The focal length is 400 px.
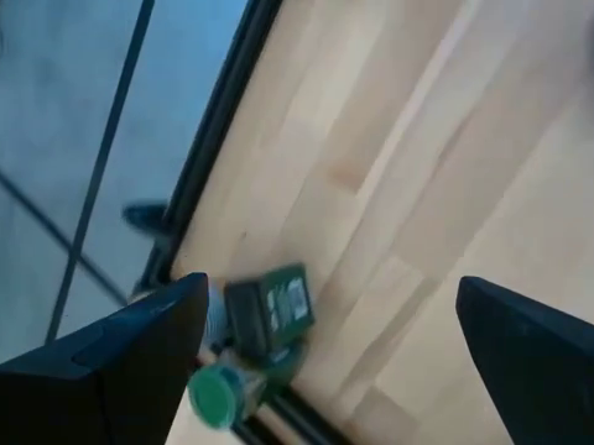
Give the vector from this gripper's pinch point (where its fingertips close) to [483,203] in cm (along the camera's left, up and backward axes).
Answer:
(-12.7, 3.4, -18.3)

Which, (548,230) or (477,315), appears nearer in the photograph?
(477,315)

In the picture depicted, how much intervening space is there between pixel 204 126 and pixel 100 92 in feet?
5.338

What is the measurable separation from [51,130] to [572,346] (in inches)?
90.66

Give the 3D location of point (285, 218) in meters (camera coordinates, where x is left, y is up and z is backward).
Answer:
(0.011, 0.004, -0.373)

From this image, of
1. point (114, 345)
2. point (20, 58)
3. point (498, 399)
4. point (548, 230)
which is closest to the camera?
point (114, 345)

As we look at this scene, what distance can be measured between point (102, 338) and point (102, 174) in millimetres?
1914

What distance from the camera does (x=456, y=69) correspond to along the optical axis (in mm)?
295

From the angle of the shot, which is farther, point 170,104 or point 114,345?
point 170,104

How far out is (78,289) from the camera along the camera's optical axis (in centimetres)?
193.4

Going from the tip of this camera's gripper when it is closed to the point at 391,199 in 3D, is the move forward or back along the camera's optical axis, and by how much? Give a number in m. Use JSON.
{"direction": "forward", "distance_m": 0.215}

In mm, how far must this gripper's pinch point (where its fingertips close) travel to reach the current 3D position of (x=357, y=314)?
248

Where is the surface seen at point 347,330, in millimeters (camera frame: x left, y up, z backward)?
(-44, -95, -351)

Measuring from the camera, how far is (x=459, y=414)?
0.310 m

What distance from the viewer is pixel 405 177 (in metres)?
0.318

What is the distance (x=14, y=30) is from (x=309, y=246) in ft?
7.952

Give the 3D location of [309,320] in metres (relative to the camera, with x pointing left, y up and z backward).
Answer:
(-0.011, -0.088, -0.358)

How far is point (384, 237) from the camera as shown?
33.0 cm

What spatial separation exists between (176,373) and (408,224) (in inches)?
10.28

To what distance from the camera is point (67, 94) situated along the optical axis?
1851 mm

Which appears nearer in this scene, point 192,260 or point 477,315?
point 477,315

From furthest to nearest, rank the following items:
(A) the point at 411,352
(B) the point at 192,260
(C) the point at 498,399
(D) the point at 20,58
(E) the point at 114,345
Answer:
(D) the point at 20,58
(B) the point at 192,260
(A) the point at 411,352
(C) the point at 498,399
(E) the point at 114,345

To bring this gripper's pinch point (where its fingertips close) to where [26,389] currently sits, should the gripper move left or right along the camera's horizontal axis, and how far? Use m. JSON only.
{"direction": "left", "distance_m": 0.041}

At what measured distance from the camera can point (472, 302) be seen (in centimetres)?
9.9

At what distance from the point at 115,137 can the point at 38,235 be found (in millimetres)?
808

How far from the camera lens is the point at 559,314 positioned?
80mm

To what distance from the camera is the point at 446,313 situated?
310 mm
